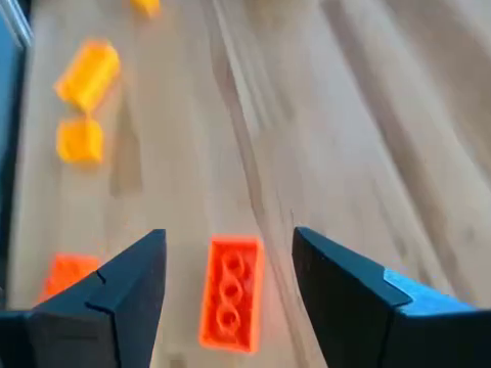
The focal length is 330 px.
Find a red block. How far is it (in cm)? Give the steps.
Location: (231, 292)
Endpoints: (205, 290), (261, 295)
Span in the image = sqrt((261 - 205)**2 + (295 - 290)**2) = 56 px
True span ~ 3.4 cm
Distance from the camera = focal length * true span / span in the image = 330 * 3.4 / 56 = 20.0 cm
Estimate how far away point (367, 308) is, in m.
0.067
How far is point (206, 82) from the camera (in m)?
0.293
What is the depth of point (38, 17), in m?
0.413
